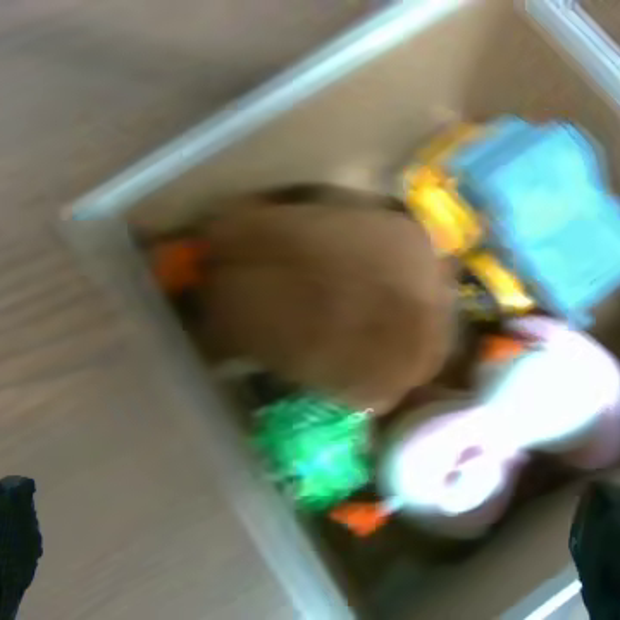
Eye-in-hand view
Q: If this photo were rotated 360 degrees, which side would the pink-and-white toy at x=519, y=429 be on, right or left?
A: right
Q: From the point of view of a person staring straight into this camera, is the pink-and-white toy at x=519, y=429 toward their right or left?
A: left
